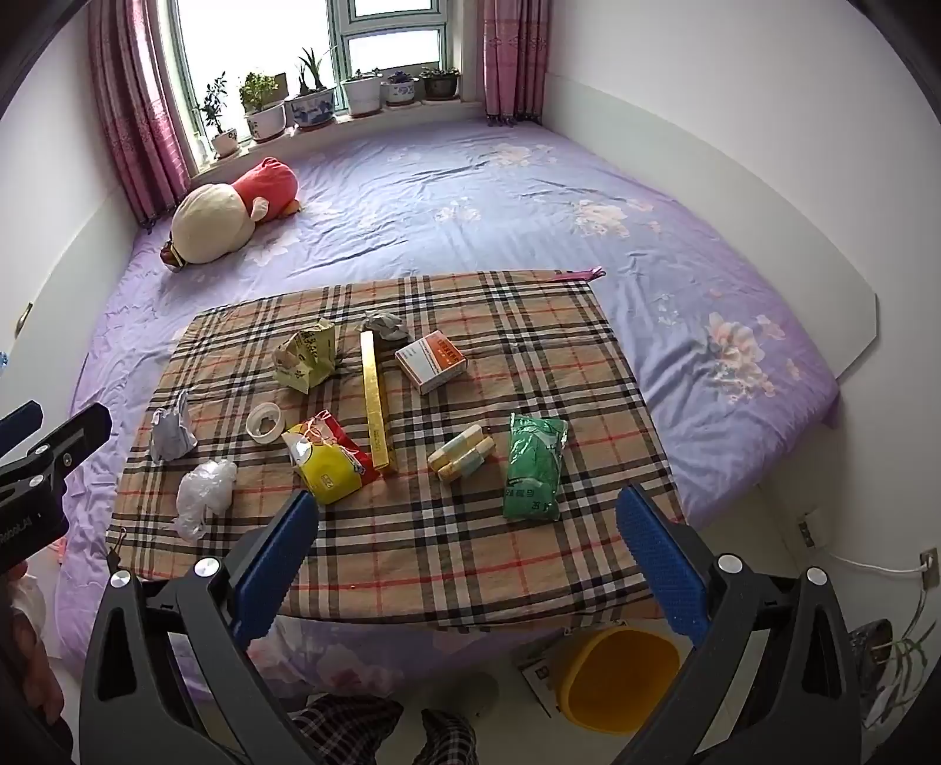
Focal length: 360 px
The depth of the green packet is eleven inches.
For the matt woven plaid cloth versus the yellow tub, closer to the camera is the matt woven plaid cloth.
